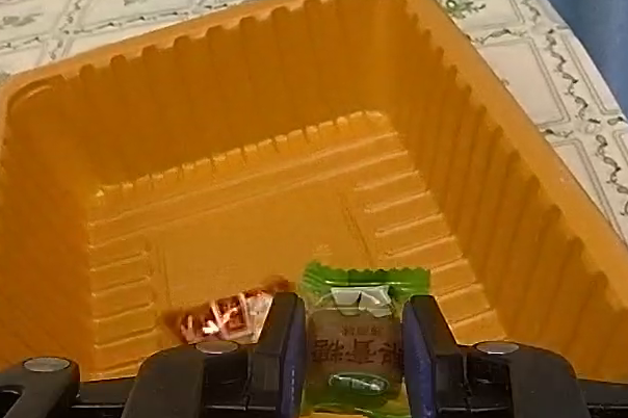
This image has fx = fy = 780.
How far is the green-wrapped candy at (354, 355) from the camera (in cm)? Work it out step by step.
Physical size ~ 2.7 cm
Edges: (346, 414), (366, 268)
Size in pixels = sqrt((366 - 346)**2 + (414 - 268)**2) = 147 px
Depth = focal length * physical size / size in pixels = 780 * 2.7 / 147 = 14.3 cm
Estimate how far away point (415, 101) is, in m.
0.347
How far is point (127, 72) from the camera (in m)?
0.356
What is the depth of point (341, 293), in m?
0.140
